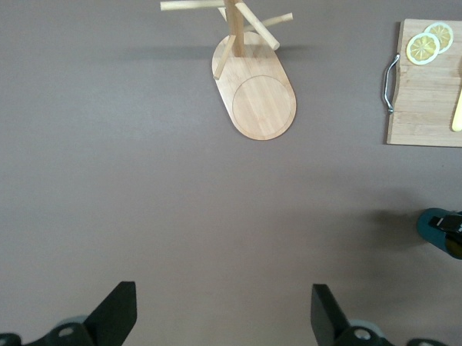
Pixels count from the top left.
The post @ (234, 17) closer than 27 centimetres to the fingertips? Answer: No.
